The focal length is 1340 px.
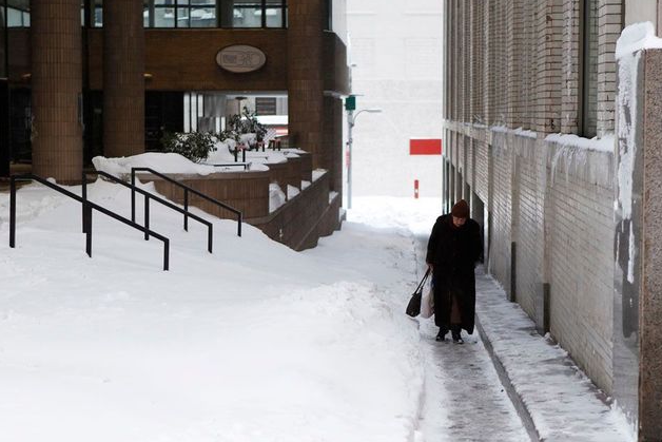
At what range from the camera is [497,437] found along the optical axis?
10.8 metres

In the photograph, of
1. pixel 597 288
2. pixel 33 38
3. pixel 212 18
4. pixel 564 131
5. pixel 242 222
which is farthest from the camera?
pixel 212 18

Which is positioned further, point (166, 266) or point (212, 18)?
point (212, 18)

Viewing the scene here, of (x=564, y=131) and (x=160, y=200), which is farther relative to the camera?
(x=160, y=200)

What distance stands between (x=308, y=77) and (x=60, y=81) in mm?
14156

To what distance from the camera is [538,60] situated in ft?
54.4

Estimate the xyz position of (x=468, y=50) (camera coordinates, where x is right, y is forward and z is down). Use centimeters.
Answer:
(370, 3612, -459)

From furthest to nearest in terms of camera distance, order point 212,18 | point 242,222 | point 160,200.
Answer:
point 212,18
point 242,222
point 160,200

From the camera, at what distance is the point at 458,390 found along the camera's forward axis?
12968mm

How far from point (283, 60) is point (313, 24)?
1.77 meters

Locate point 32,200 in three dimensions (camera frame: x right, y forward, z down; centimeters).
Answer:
(-509, 2296, -34)

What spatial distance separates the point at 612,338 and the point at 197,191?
40.3 ft

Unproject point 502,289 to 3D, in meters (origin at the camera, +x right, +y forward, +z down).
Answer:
(2.85, 22.33, 1.14)

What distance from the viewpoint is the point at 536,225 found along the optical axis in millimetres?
16873

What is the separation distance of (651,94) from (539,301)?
7173mm

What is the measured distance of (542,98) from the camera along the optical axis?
15.9 metres

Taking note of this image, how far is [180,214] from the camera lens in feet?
71.4

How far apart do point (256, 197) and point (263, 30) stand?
67.8 ft

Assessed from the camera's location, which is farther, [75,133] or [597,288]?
[75,133]

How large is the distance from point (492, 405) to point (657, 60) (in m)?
4.24

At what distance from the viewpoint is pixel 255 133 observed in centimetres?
3600

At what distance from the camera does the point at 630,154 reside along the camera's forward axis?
30.6 ft

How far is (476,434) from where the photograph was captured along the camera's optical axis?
1099 cm
